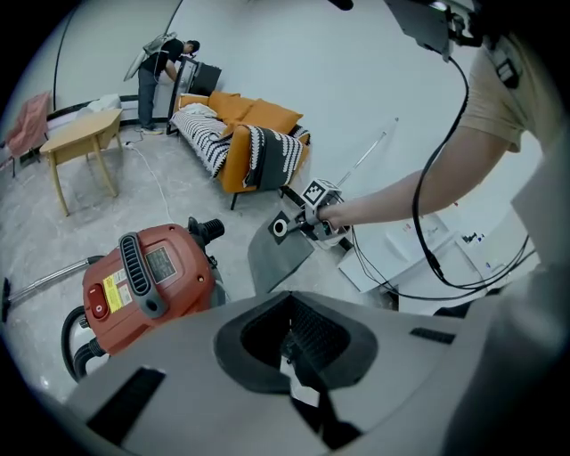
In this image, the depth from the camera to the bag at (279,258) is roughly 464 millimeters.
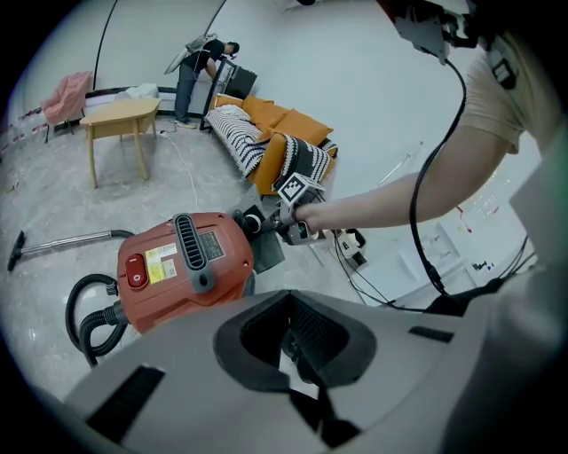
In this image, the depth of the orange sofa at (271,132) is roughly 704 millimeters.
